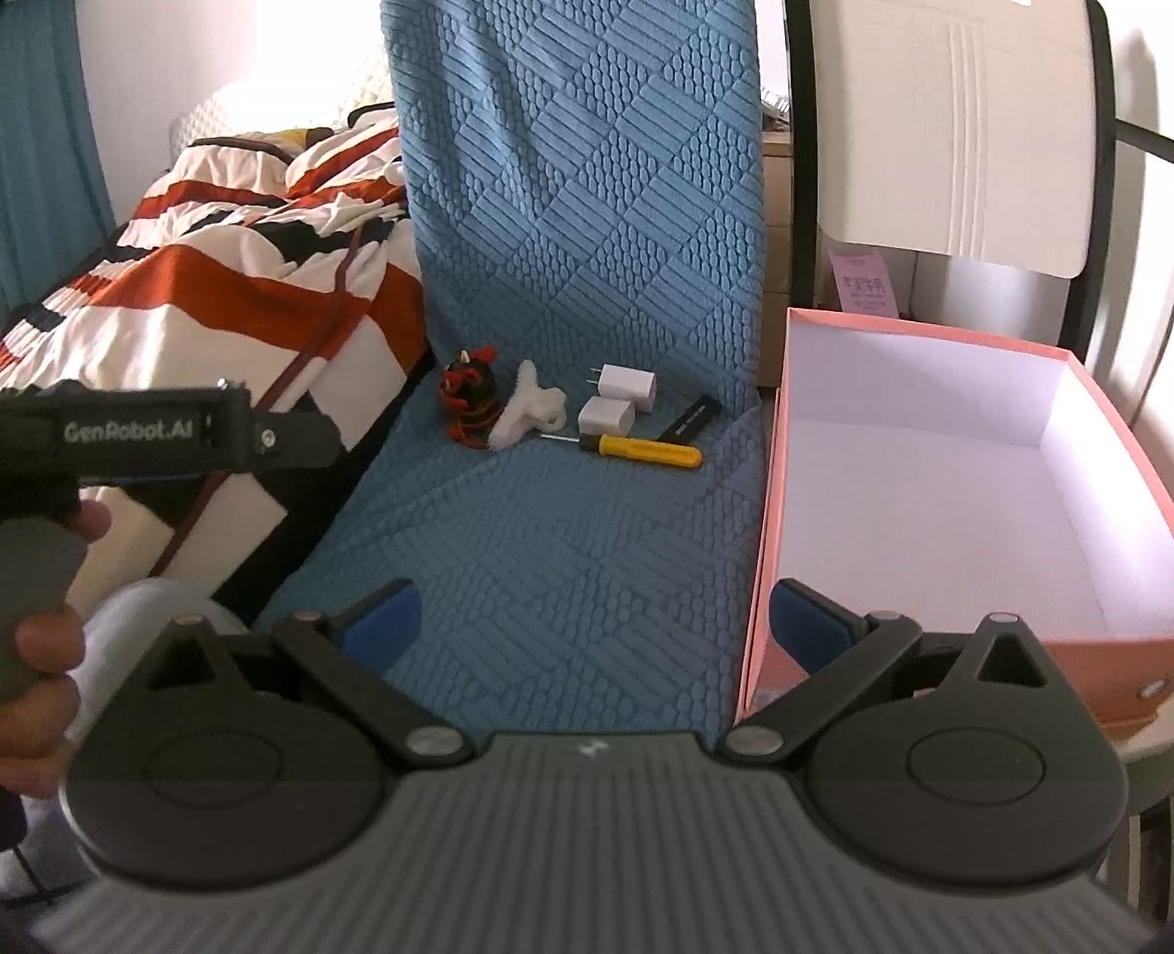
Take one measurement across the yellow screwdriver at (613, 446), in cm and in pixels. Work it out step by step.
Actual size ≈ 16.1 cm
Endpoints: (541, 436), (701, 459)
Size in the image = √((701 − 541)² + (459 − 436)²) = 162 px
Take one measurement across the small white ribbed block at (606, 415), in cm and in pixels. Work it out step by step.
Actual size ≈ 5.4 cm
Endpoints: (579, 414), (634, 417)
Size in the image = √((634 − 579)² + (417 − 414)²) = 55 px
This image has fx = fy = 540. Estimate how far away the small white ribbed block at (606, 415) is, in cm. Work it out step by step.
Depth = focal length × actual size / size in the image = 540 × 5.4 / 55 = 53.0 cm
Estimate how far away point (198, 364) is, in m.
0.388
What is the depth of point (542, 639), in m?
0.357
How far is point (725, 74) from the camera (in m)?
0.358
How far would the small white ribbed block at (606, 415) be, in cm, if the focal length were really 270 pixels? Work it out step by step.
Depth = focal length × actual size / size in the image = 270 × 5.4 / 55 = 26.5 cm
